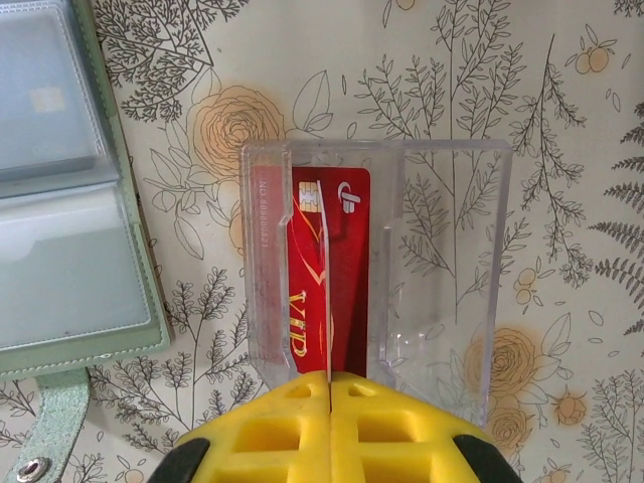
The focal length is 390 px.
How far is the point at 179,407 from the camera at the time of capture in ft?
0.61

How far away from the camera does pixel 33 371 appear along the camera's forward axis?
16.7 cm

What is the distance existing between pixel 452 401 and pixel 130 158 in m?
0.20

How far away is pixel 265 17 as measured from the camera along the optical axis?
15.6 centimetres

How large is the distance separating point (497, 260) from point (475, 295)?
20 mm

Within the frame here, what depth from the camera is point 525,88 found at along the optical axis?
176 mm

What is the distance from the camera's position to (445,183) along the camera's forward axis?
180 millimetres

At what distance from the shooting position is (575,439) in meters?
0.23

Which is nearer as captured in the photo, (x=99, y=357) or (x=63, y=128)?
(x=63, y=128)

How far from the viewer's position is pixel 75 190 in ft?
0.50

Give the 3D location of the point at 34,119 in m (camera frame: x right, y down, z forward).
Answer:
(-0.106, -0.045, 0.142)

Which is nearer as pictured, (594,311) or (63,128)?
(63,128)

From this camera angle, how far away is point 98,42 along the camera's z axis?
150 millimetres

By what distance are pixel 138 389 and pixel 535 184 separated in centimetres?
21.2

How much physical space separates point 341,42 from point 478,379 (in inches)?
7.00

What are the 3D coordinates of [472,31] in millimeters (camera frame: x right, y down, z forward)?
(63, -90, 167)

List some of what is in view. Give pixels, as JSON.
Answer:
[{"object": "red credit card", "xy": [329, 283]}, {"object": "clear plastic box", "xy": [443, 262]}]
